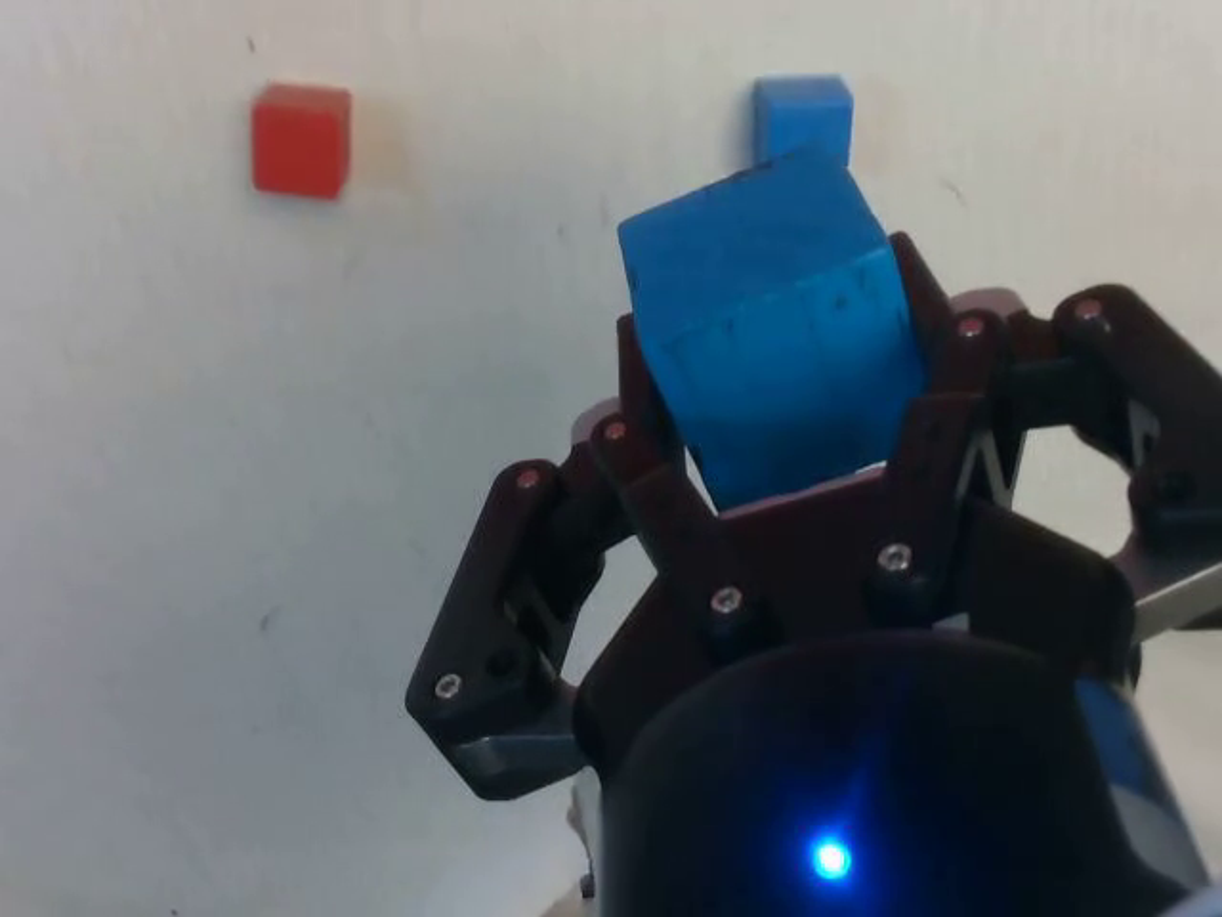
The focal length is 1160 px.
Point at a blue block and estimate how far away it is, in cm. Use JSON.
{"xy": [799, 109], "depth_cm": 39.0}
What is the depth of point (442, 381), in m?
0.47
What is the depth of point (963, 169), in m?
0.43
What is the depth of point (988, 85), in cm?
41.8
